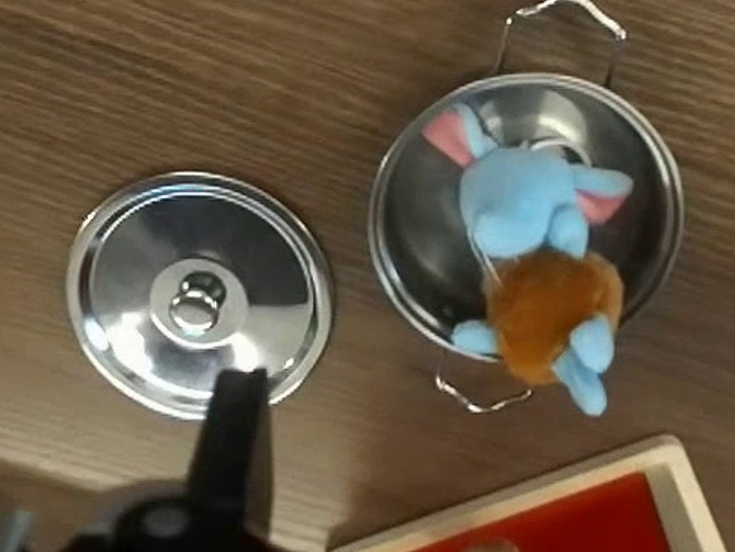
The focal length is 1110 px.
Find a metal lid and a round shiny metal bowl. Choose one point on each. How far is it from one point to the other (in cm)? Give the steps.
Metal lid: at (197, 268), depth: about 40.3 cm
Round shiny metal bowl: at (560, 112), depth: about 37.3 cm
Offset in the image plane: about 13.8 cm
Depth offset = 40.3 - 37.3 = 3.0 cm
Distance = sqrt(offset in the image plane^2 + depth offset^2) = sqrt(13.8^2 + 3.0^2) = 14.1 cm
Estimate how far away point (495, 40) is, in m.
0.368
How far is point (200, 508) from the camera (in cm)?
11.6
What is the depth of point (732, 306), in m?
0.400
